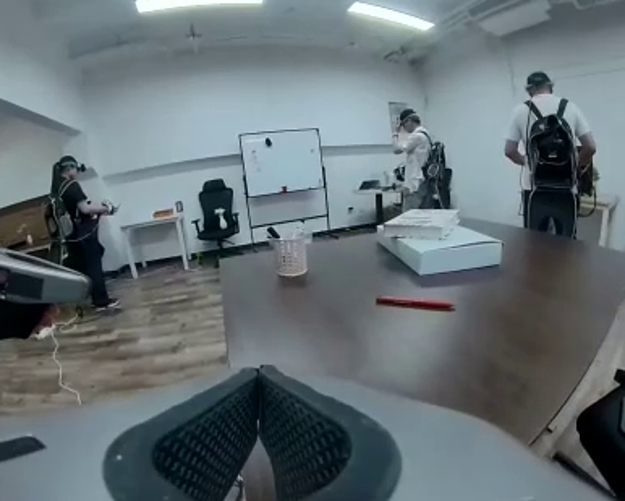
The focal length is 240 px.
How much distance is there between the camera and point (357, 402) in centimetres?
25.4

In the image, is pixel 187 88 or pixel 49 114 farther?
pixel 187 88

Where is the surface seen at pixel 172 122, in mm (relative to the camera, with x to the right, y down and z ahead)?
(-1867, -1795, 2774)

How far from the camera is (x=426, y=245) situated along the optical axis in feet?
1.948

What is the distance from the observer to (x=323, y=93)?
347.3 cm

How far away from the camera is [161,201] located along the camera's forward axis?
302.3 cm

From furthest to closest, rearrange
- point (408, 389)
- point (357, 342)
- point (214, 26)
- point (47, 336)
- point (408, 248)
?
1. point (214, 26)
2. point (47, 336)
3. point (408, 248)
4. point (357, 342)
5. point (408, 389)

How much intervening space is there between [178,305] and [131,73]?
10.726 feet

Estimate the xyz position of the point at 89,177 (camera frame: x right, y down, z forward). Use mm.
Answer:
(-3035, -1034, 2449)

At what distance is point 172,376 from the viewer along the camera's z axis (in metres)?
1.195

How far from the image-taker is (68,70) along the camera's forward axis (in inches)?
65.82

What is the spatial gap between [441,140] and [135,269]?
17.816ft

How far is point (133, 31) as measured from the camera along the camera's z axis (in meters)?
1.878

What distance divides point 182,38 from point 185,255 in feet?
9.764

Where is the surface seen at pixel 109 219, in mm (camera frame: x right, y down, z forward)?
(-2756, -426, 2625)

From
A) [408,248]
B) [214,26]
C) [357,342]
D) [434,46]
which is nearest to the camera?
[357,342]

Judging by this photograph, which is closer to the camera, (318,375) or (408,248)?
(318,375)

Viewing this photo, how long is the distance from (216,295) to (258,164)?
1.969 meters

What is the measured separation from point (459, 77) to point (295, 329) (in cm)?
491.3

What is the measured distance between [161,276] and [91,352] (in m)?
1.574

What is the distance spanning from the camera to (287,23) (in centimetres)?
269.9

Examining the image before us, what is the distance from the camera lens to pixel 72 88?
1.800 m

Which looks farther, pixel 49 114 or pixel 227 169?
pixel 227 169
